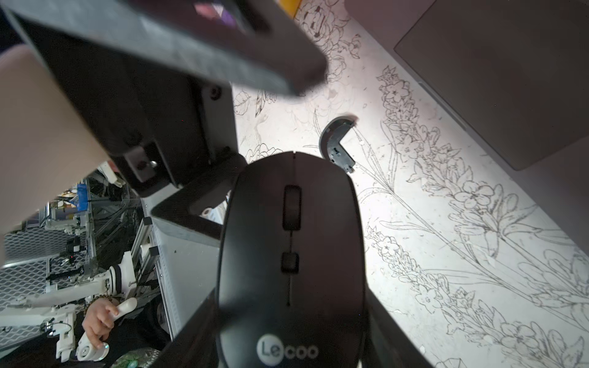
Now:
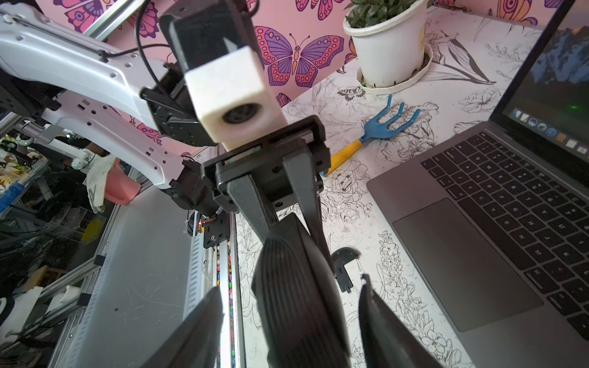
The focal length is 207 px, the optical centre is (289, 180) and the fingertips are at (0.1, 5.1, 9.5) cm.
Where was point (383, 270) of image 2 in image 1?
[391, 127]
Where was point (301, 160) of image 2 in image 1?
out of view
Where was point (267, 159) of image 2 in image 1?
out of view
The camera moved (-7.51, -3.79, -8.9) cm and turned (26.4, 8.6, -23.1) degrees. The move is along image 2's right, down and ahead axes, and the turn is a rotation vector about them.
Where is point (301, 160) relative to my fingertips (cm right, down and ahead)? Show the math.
Match in image 1: out of view, so can't triangulate
Depth ≈ 14.5 cm
Right of the camera = (x - centre x) × depth / focal length = (301 - 289) × 14.5 / 207 = 0.8 cm
Down from the camera = (y - centre y) × depth / focal length = (160 - 180) × 14.5 / 207 = -1.4 cm
Offset = (right, down, depth) - fingertips = (0.8, -1.4, 14.5) - (0.1, 5.1, 9.5) = (0.7, -6.5, 5.0) cm
Between the fingers? no
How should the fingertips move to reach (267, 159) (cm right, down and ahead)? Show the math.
Match in image 1: out of view, so can't triangulate
Depth ≈ 15.0 cm
Right of the camera ≈ -1.5 cm
Down from the camera ≈ -1.4 cm
Offset = (right, down, depth) - fingertips = (-1.5, -1.4, 15.0) - (0.1, 5.1, 9.5) = (-1.6, -6.5, 5.5) cm
Between the fingers? no
